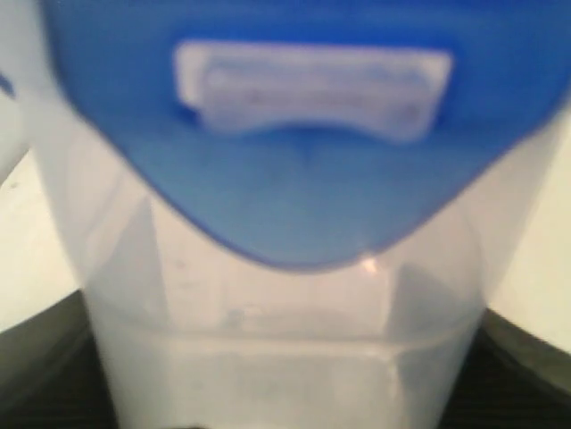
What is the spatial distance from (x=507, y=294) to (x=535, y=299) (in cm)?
1.5

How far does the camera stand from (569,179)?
31.5 cm

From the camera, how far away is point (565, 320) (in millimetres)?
244

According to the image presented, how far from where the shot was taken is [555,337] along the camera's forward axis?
0.786 ft

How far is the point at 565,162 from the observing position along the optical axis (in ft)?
1.077

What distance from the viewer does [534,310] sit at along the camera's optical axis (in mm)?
252

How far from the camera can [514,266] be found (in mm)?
280

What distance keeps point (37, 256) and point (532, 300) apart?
39.4 cm

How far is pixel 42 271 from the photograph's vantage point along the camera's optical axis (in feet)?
1.265

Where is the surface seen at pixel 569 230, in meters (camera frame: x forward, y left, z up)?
(0.284, -0.183, -0.023)

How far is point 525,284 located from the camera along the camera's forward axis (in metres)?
0.268

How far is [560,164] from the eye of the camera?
0.329 m

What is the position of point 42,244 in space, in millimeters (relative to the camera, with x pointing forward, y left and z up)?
(411, 224, -46)

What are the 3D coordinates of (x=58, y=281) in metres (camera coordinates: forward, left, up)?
(0.370, 0.188, -0.073)
